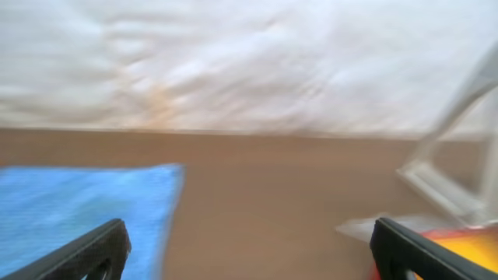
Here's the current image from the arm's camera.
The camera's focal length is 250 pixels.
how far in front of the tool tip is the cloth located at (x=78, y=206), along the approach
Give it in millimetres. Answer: About 190 millimetres along the axis.
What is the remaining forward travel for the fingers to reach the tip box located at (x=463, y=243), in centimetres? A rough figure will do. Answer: 14 centimetres in the pointing direction.
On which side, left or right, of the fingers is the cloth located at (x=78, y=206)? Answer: Confirmed: left.
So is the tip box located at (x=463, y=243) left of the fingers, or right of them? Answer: Right for the tip box located at (x=463, y=243).
